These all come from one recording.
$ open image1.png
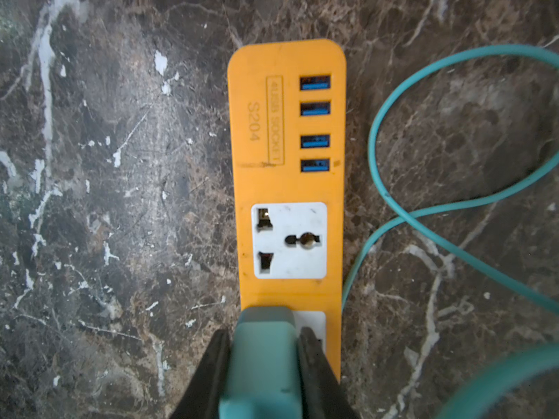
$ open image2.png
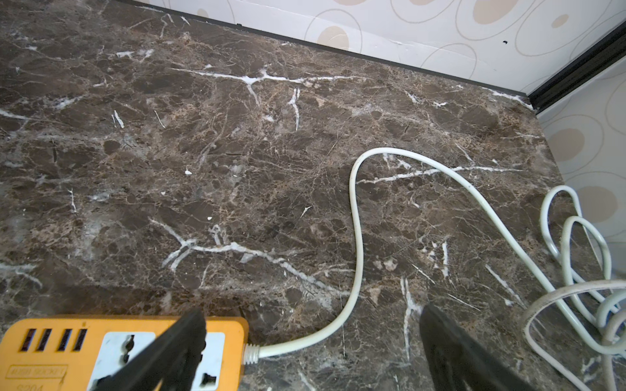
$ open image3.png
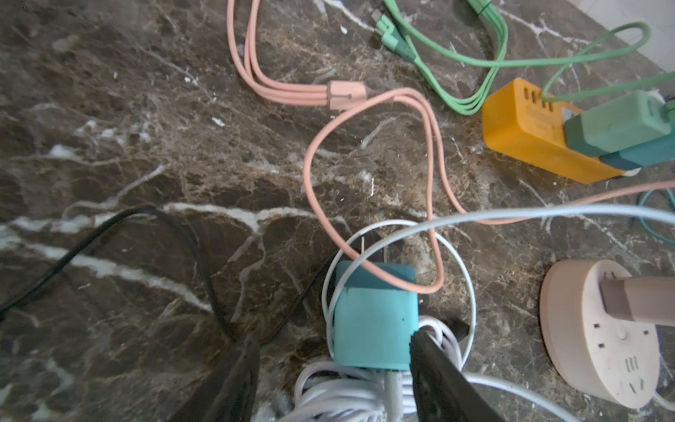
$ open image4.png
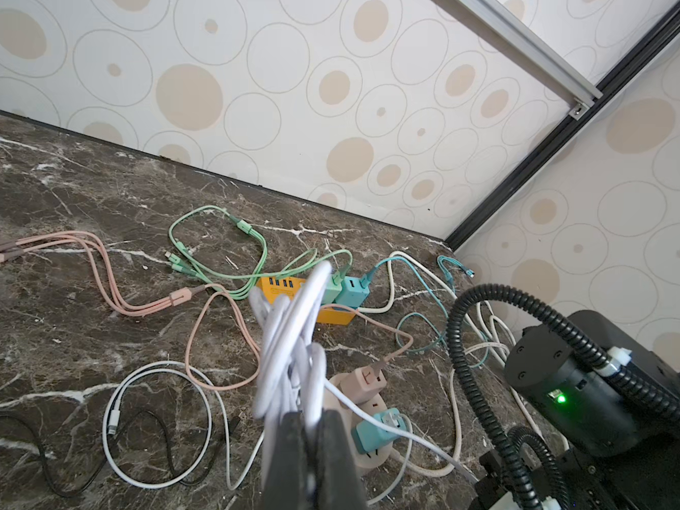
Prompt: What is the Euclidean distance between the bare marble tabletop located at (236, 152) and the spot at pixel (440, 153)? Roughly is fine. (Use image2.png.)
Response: Around 28 centimetres

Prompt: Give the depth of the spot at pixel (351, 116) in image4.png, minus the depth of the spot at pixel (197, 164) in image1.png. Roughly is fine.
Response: 52 centimetres

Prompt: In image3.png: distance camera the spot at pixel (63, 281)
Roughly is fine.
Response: Around 10 centimetres

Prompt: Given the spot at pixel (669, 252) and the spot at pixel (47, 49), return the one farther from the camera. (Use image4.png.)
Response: The spot at pixel (669, 252)

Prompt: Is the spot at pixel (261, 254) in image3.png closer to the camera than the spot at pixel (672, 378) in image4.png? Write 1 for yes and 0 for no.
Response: 1

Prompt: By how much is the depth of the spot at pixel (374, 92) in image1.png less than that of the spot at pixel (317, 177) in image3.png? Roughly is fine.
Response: 3 centimetres

